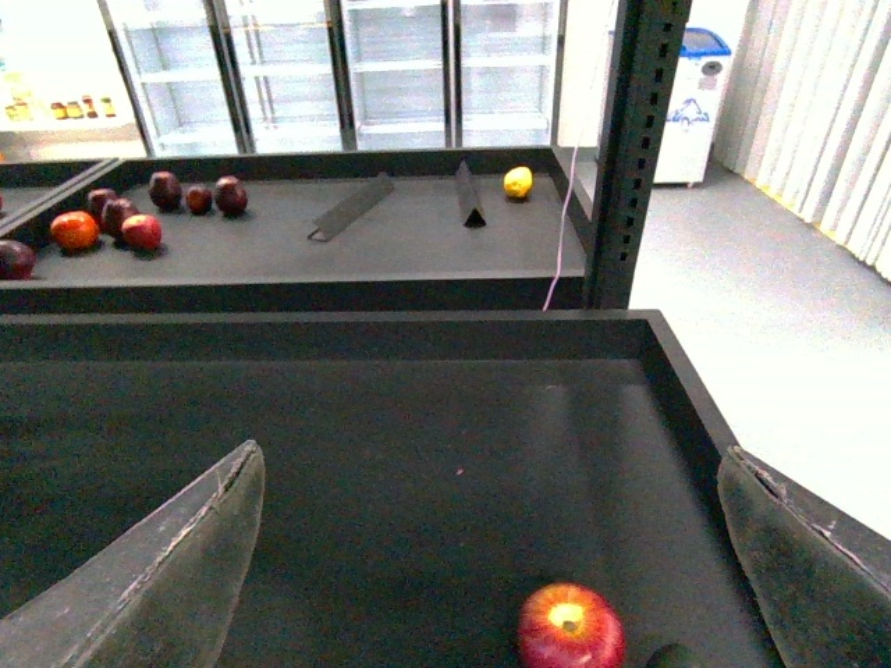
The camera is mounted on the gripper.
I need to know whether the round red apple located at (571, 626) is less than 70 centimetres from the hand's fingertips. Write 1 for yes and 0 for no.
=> 1
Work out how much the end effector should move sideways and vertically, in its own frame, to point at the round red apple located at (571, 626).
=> 8.6 centimetres to the right, 32.6 centimetres down
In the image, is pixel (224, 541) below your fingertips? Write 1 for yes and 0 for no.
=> 1
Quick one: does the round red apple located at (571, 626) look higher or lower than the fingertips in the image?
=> lower
